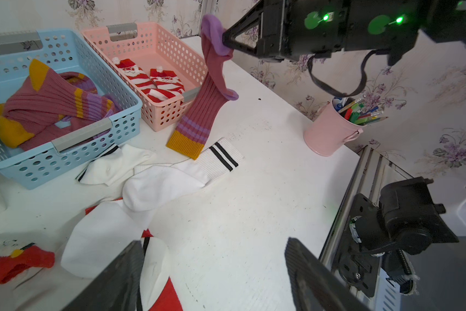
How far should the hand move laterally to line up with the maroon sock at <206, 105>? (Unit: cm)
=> left: 1.7
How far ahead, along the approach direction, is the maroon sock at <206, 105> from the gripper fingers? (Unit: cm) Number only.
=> 29.7
